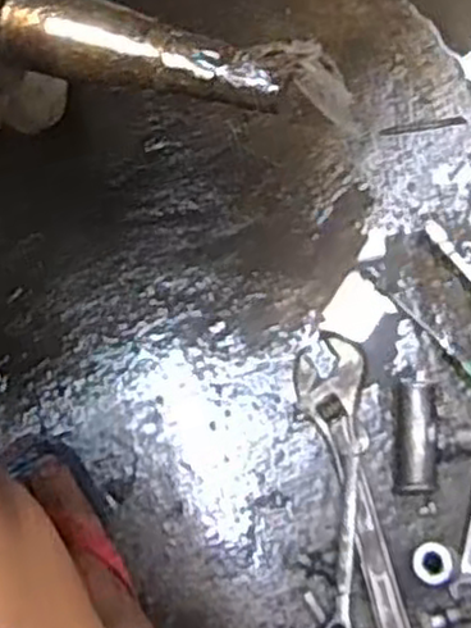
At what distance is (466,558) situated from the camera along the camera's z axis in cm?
79.8

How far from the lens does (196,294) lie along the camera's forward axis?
0.850 meters

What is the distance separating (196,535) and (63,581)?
37.8 cm

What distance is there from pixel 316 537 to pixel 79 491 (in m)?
0.204

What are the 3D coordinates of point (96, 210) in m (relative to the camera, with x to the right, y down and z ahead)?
(-0.132, -0.098, 0.851)

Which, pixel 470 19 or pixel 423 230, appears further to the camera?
pixel 470 19

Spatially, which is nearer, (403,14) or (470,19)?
(403,14)

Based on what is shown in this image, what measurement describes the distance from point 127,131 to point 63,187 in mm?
80

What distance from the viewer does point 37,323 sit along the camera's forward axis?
842 millimetres

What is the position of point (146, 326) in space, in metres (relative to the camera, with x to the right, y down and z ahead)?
(-0.082, 0.009, 0.842)

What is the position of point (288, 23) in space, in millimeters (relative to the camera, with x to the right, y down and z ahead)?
(54, -290, 870)

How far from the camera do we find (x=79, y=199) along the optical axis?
84.7cm

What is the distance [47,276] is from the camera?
0.846 metres

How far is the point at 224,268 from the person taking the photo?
2.792 ft

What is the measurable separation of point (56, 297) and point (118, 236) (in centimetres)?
8.0

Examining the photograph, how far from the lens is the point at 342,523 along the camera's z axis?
2.648 ft

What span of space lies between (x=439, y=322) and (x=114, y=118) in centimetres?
35.5

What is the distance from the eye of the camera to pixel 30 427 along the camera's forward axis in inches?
32.48

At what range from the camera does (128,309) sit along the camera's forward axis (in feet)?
2.771

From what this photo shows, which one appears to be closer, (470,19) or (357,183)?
(357,183)

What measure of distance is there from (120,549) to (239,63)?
21.01 inches
